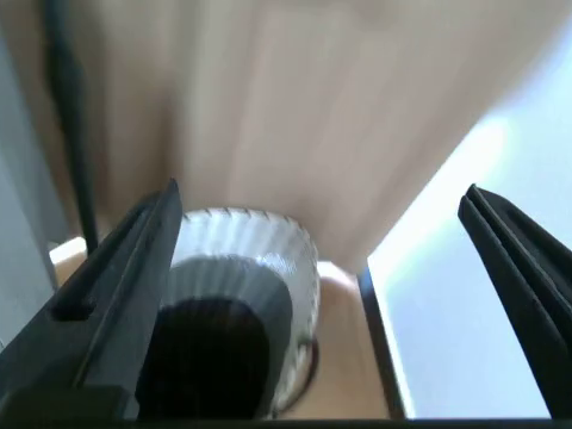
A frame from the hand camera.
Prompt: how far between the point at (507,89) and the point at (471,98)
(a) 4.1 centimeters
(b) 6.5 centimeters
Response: (b) 6.5 centimeters

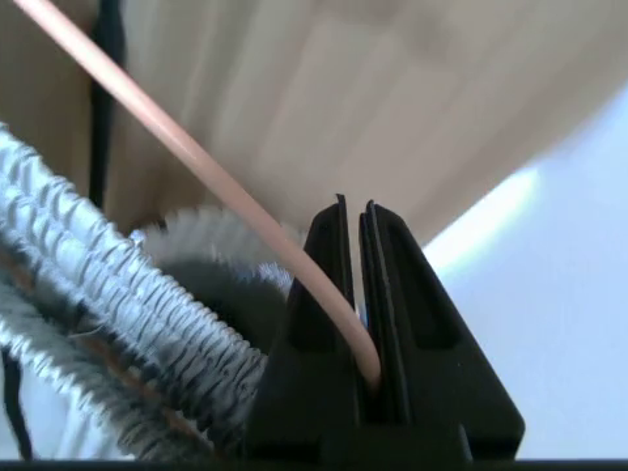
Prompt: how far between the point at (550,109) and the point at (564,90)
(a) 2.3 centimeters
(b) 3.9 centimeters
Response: (b) 3.9 centimeters

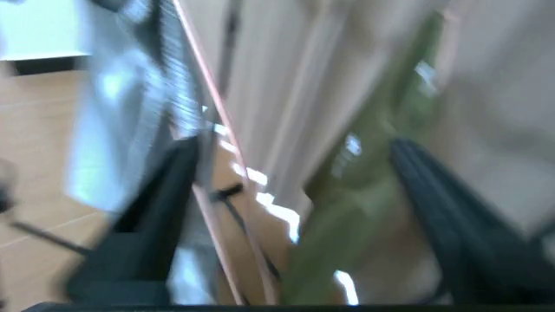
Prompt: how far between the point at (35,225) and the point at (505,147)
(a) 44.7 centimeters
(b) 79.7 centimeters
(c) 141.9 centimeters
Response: (c) 141.9 centimeters

